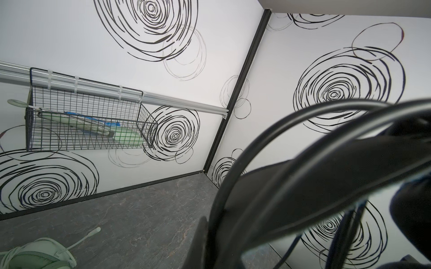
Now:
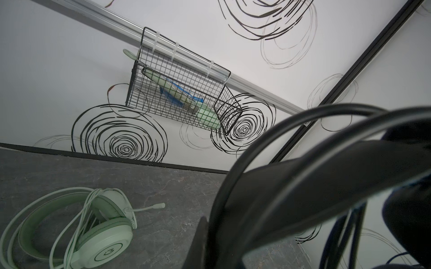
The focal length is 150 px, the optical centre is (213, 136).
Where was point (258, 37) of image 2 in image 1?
[160, 59]
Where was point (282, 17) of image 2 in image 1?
[175, 41]
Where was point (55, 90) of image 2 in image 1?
out of view
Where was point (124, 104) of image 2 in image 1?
[25, 149]
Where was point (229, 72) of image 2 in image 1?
[141, 92]
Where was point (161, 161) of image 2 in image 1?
[96, 191]
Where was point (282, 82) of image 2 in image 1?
[193, 90]
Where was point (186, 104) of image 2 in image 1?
[99, 132]
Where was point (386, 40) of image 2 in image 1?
[256, 48]
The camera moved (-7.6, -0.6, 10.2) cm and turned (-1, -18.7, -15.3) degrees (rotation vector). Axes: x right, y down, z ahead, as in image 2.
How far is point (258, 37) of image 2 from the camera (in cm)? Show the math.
Match in image 1: (160, 59)
Lens distortion: small, but non-square pixels can throw off triangulation
Depth by eye ≈ 47.6 cm
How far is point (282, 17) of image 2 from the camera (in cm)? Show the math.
Match in image 1: (175, 41)
Lens distortion: small, but non-square pixels can throw off triangulation
Depth by eye ≈ 45.8 cm
